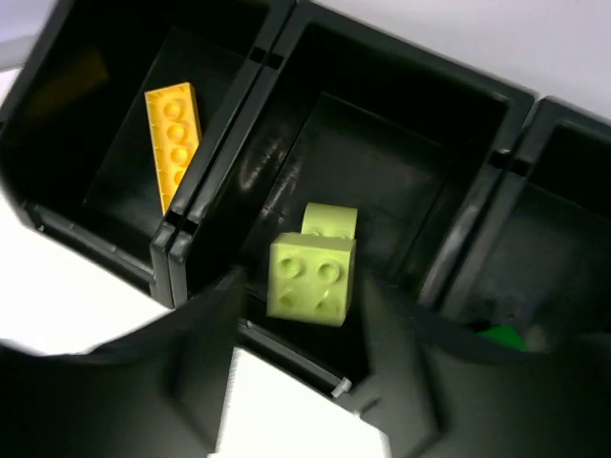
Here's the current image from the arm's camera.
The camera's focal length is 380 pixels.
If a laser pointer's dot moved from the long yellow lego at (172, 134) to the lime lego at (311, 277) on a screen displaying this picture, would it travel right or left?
right

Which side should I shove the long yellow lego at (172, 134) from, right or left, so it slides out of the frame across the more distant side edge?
left

